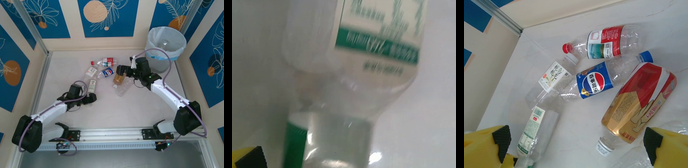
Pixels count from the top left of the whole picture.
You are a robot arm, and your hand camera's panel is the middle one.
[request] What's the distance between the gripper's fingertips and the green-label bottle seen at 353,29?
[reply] 5.6 cm.
